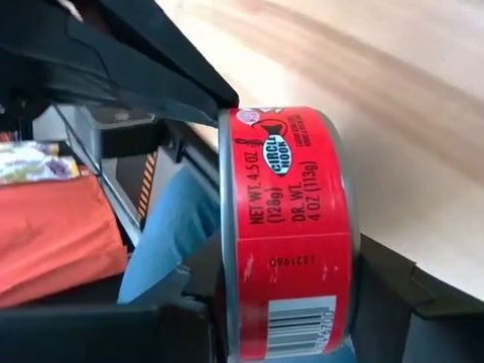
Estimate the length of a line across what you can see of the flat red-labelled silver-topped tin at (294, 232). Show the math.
Real size: about 3.2 cm
Opposite edges: (221, 237), (357, 229)
Apparent size = sqrt((357 - 221)^2 + (237 - 229)^2) = 136 px
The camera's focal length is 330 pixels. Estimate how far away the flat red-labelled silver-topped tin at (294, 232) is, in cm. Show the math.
Depth = focal length * real size / apparent size = 330 * 3.2 / 136 = 7.8 cm
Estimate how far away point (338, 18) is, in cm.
14.7
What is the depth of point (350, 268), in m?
0.078
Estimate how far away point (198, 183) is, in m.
0.238
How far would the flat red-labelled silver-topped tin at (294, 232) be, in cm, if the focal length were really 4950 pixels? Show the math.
Depth = focal length * real size / apparent size = 4950 * 3.2 / 136 = 116.5 cm
